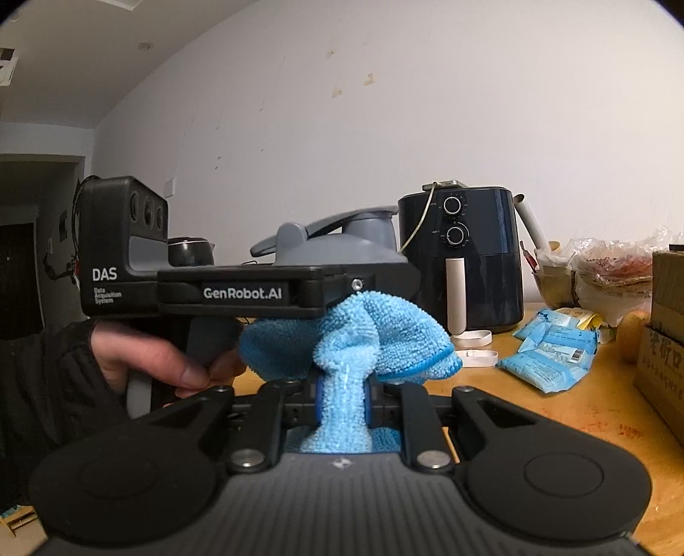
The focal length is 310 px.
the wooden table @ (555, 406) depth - 28.2 cm
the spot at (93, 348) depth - 15.4 cm
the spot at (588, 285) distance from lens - 44.7 cm
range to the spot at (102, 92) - 160.0 cm
